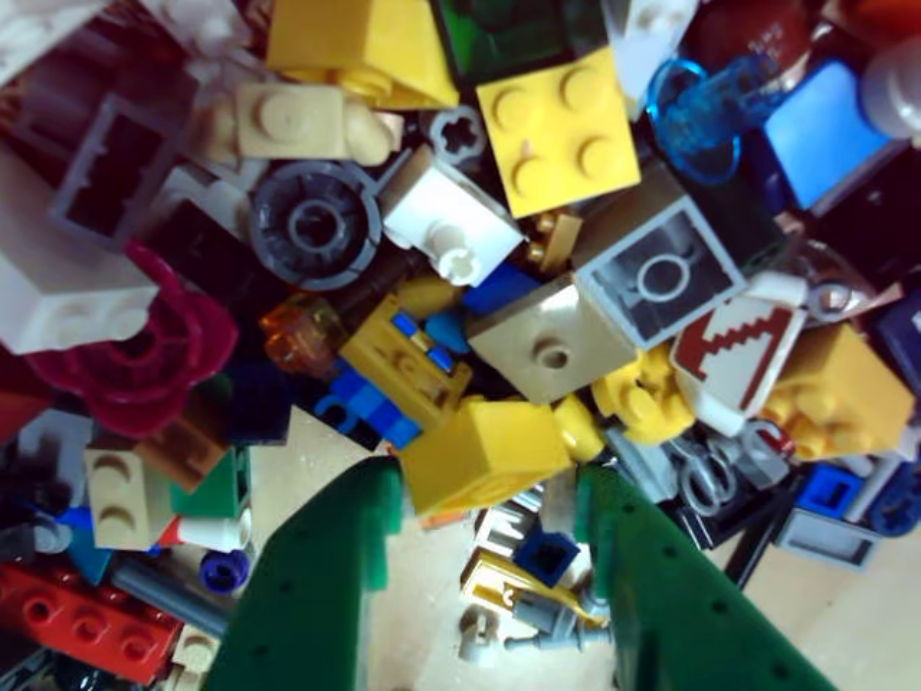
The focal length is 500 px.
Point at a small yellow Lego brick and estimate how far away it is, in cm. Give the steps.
Location: (379, 49)
Edges: (268, 54), (443, 54)
Size in the image = 443 - 268 = 175 px
Actual size: about 2.3 cm
Depth = focal length * actual size / size in the image = 500 * 2.3 / 175 = 6.6 cm
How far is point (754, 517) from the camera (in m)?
0.09
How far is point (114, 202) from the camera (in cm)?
6.3
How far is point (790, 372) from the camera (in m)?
0.08
